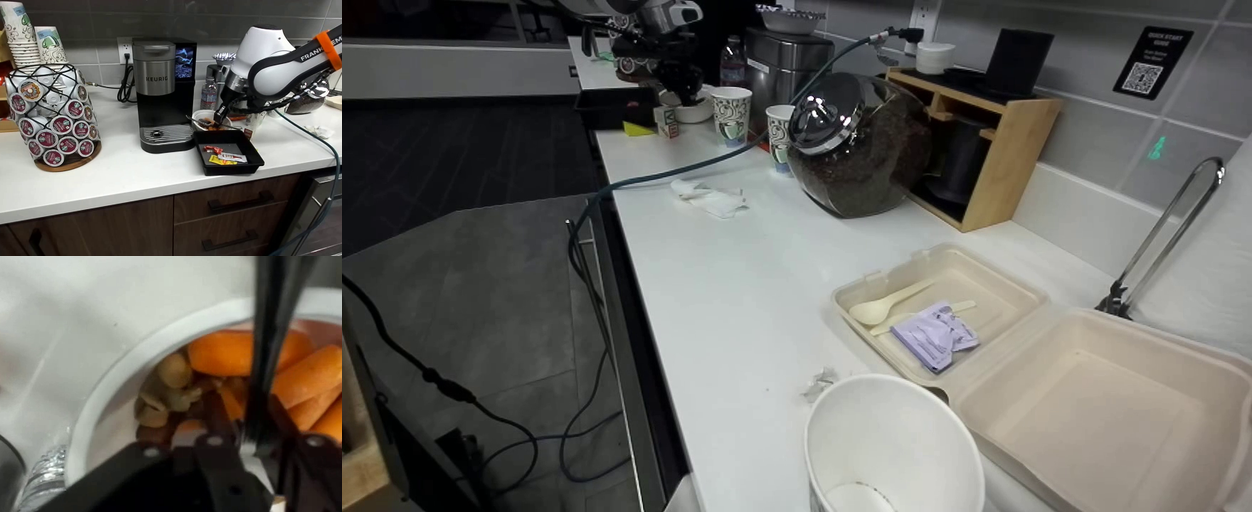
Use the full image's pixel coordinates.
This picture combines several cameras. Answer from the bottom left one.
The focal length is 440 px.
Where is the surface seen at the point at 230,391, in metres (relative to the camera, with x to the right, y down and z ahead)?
(0.023, 0.003, 0.172)

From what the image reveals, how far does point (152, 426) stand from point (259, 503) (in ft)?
0.301

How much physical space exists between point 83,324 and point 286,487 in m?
0.108

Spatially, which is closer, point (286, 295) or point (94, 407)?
point (286, 295)

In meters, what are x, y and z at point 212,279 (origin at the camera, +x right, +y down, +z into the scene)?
(0.016, -0.041, 0.172)

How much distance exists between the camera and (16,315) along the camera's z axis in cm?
19.2

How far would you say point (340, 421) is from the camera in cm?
17.7

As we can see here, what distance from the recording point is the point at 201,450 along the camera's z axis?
0.124 m

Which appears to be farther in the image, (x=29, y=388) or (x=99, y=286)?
(x=29, y=388)

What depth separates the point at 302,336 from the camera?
167 mm

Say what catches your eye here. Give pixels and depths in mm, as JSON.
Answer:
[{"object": "spoon", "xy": [276, 300], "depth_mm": 118}]

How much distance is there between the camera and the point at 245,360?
0.164 meters

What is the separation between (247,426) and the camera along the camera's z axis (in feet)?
0.534

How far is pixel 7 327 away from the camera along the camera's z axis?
19.6cm

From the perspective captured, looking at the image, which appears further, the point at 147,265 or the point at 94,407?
the point at 147,265

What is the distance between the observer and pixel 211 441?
0.128m

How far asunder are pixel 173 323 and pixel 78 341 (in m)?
0.074

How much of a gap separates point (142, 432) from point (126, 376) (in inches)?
1.92
